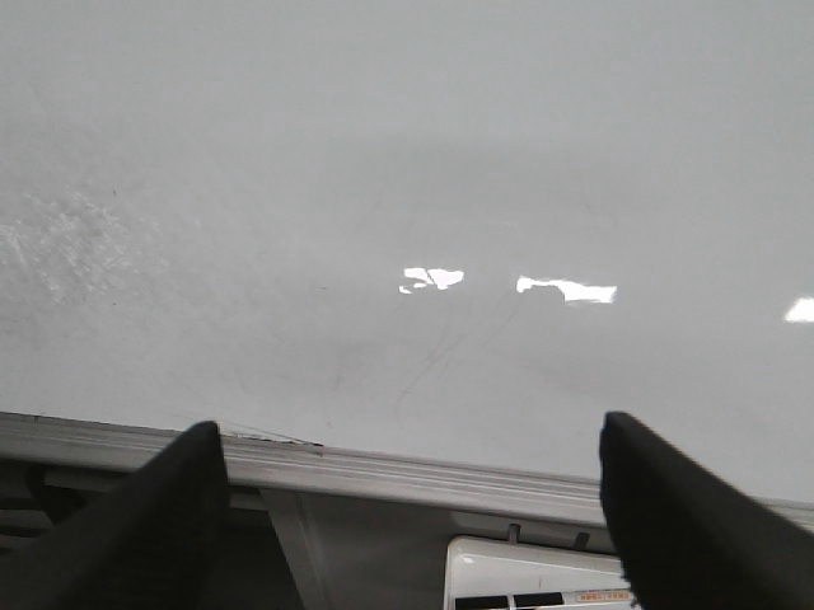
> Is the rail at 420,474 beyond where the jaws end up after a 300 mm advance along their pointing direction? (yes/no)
No.
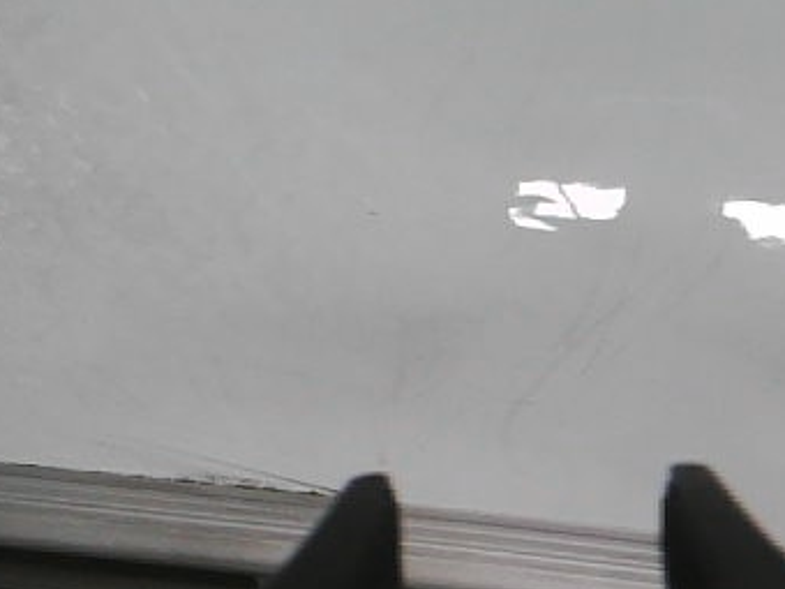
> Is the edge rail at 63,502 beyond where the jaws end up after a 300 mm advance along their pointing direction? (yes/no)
No.
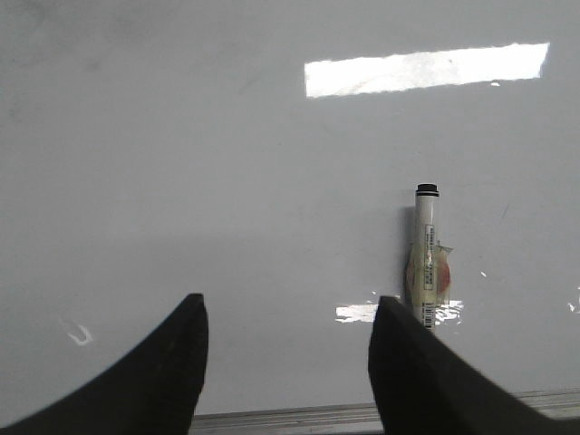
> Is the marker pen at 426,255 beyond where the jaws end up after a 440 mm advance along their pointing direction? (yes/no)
No.
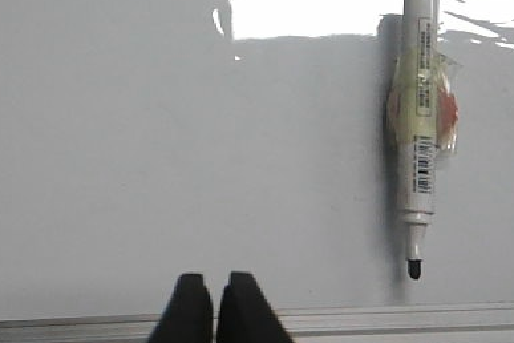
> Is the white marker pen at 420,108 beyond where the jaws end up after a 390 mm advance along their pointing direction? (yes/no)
No.
